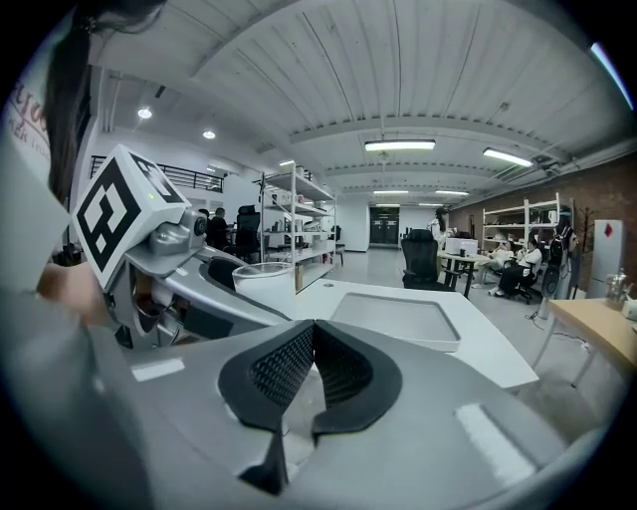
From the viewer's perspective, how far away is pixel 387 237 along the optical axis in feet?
17.05

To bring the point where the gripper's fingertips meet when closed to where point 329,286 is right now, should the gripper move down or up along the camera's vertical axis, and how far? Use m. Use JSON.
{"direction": "down", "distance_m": 0.113}

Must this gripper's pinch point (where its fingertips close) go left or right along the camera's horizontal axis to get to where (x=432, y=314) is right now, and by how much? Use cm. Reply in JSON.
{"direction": "right", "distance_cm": 37.1}

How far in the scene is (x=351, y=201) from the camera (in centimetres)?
523.6

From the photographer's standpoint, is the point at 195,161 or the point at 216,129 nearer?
the point at 216,129

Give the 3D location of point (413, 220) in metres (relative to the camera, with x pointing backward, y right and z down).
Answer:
(-4.919, 3.460, -1.160)

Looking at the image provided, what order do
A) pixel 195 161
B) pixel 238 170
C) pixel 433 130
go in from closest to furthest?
pixel 433 130 → pixel 195 161 → pixel 238 170

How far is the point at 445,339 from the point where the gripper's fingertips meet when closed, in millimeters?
400

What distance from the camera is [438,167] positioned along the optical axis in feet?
9.16

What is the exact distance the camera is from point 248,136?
176.36 inches

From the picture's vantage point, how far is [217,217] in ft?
7.84

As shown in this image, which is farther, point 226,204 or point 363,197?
point 226,204

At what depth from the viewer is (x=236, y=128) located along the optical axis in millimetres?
3890

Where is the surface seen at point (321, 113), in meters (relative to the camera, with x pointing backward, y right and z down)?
(-1.694, 0.045, -1.987)

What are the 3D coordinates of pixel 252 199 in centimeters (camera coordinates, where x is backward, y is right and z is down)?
(-624.9, -298.7, -236.8)

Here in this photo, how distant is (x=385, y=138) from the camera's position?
217.5 centimetres

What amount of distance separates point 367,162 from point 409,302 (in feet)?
12.42

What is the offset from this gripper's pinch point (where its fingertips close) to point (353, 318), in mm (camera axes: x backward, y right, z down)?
(-322, 113, 146)

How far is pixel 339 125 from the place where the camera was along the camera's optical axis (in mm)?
1890

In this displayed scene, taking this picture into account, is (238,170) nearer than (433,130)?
No

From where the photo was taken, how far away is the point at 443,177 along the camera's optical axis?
340.3 cm

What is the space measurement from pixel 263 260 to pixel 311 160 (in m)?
2.44

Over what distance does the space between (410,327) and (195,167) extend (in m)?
8.31

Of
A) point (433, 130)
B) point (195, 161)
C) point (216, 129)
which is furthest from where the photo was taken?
point (195, 161)

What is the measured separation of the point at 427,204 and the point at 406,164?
2.45 metres

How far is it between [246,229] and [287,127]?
1.80 m

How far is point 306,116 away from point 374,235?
442.4 centimetres
